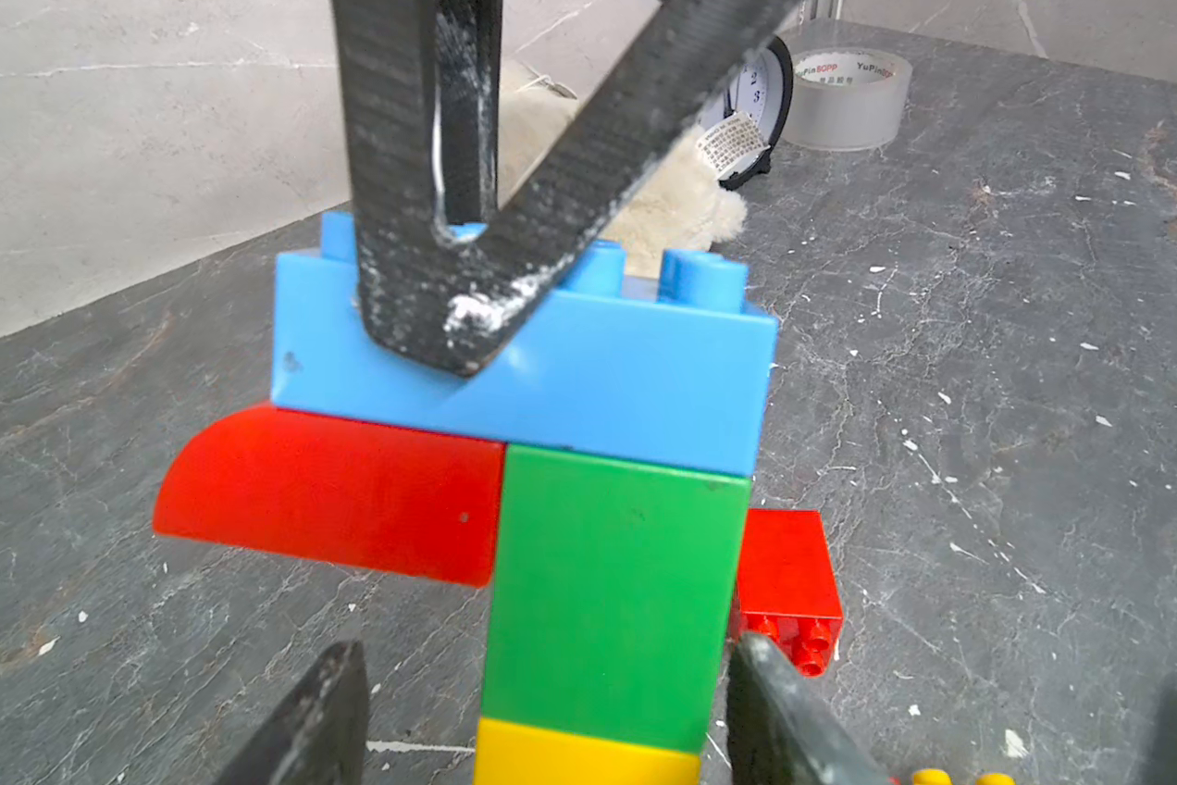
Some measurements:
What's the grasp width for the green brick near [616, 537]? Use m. ~0.031 m
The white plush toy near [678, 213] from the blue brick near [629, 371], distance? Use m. ~0.265 m
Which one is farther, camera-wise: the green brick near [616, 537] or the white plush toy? the white plush toy
